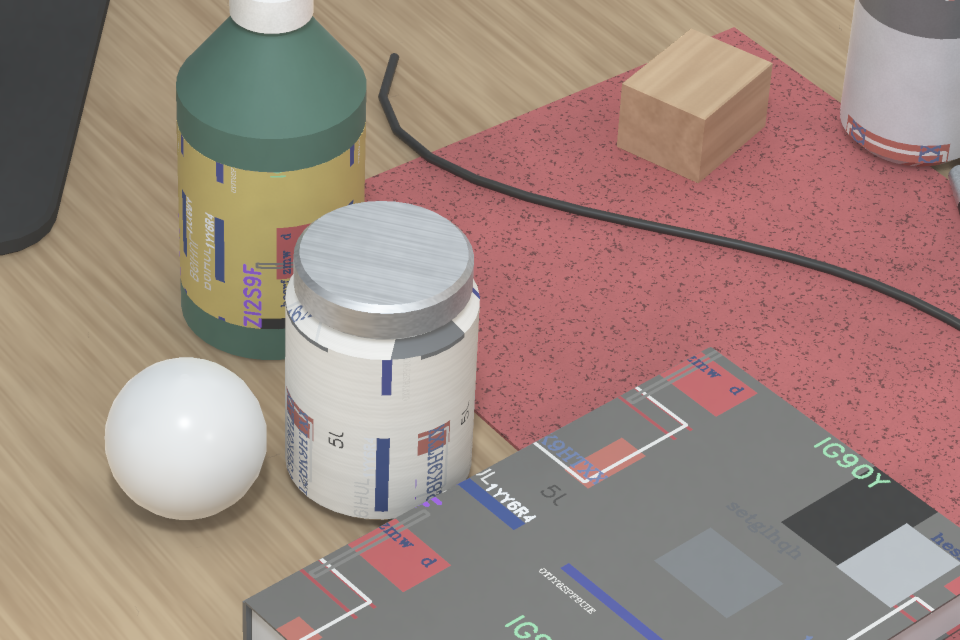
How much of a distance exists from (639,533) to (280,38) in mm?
216

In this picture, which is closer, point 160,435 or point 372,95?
point 160,435

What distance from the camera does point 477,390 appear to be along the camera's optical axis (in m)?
1.19

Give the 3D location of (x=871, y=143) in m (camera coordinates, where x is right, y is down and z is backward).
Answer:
(0.160, -0.072, -1.303)

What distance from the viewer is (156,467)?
1.09 m

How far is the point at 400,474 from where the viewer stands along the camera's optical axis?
1112mm

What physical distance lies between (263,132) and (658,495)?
0.19 metres

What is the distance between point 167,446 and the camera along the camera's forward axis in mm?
1092

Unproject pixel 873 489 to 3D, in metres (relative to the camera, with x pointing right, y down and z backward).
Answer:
(0.138, 0.060, -1.124)

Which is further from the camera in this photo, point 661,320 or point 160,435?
point 661,320

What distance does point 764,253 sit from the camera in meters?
1.25

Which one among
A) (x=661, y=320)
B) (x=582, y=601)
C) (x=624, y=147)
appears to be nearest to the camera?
(x=582, y=601)

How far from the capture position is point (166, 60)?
134.9 centimetres

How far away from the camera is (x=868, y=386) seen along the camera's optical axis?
1199mm

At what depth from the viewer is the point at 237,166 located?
114.2 centimetres

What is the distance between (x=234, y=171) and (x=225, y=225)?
0.085 ft

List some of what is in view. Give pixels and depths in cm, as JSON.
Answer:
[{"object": "ball", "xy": [185, 438], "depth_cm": 109.2}, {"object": "bottle", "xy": [261, 165], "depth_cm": 113.9}]
